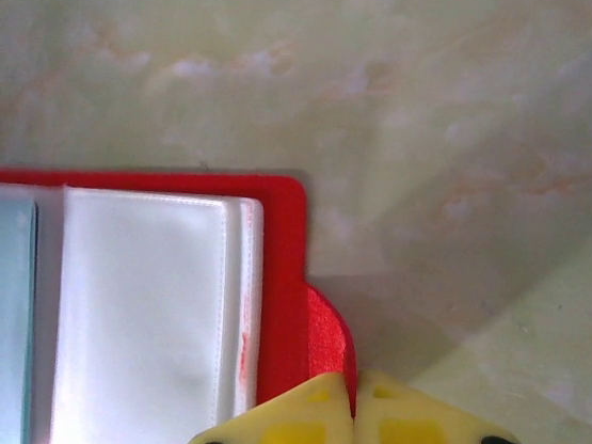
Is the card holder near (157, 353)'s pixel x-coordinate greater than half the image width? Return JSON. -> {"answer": "no"}
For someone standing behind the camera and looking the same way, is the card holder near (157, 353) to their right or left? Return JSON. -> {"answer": "left"}
